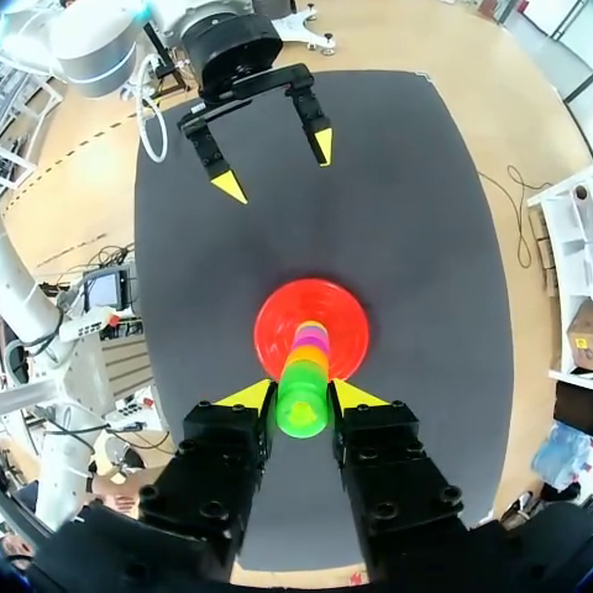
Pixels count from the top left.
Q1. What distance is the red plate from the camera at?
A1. roughly 0.375 metres

